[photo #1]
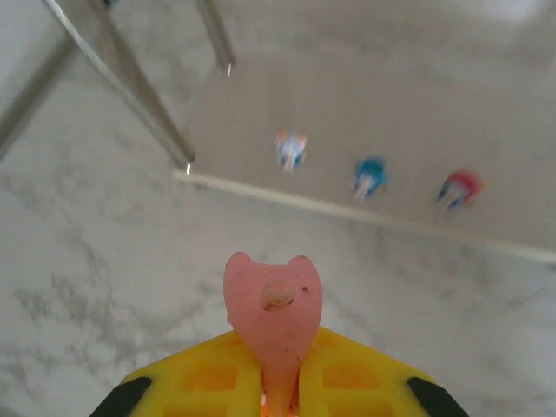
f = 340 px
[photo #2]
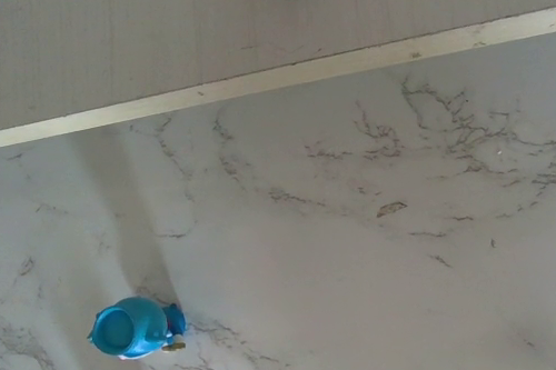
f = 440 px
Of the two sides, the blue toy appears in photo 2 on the left.
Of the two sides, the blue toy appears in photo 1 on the right.
